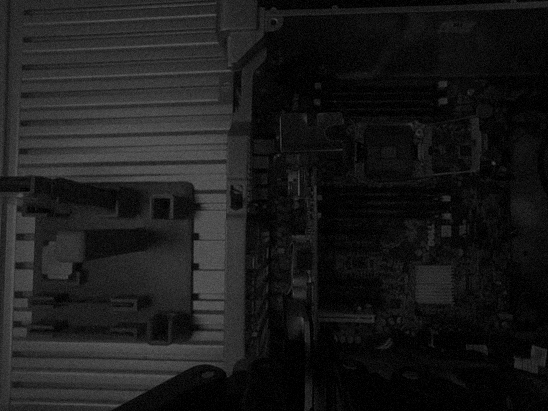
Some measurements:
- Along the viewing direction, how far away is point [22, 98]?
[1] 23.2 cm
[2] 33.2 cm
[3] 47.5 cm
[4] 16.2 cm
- [3]
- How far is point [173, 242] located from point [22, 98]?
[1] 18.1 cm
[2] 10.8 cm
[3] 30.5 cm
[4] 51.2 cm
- [3]
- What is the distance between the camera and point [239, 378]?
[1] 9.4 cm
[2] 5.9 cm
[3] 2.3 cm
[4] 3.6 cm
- [1]
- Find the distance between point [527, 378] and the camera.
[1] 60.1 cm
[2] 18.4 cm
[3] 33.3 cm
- [3]
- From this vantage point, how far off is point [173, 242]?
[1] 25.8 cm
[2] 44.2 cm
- [2]
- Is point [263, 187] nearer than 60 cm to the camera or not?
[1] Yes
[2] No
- [1]
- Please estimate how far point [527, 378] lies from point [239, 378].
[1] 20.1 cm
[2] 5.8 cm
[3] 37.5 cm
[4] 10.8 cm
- [3]
